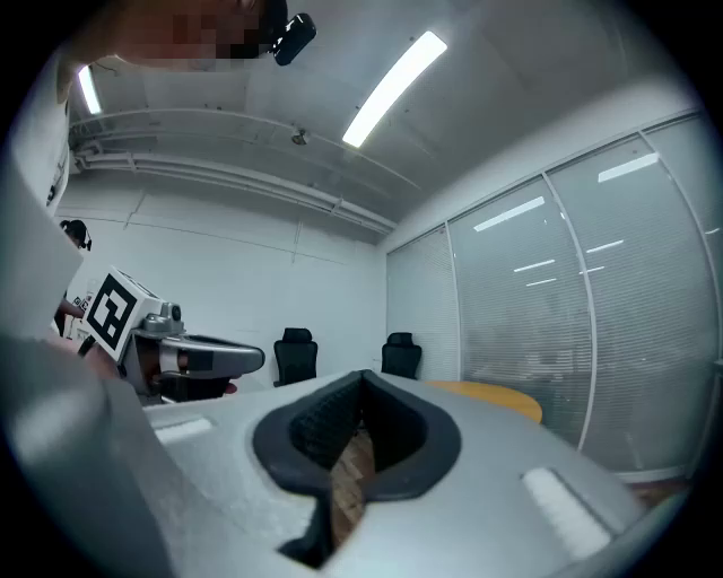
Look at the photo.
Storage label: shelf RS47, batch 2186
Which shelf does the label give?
Shelf RS47

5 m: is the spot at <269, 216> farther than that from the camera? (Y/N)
N

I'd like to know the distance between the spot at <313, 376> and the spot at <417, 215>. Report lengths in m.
2.51 m

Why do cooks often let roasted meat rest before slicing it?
Resting helps the meat hold on to its juices when it is cut.

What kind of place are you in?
You are in an indoor office-like room with white walls and glass partitions.

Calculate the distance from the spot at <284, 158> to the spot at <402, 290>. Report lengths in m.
2.74 m

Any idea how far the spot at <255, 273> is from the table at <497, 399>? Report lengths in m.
2.63 m

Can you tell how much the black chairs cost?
No, the photo can't show what the chairs cost.

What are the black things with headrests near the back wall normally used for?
Sitting on

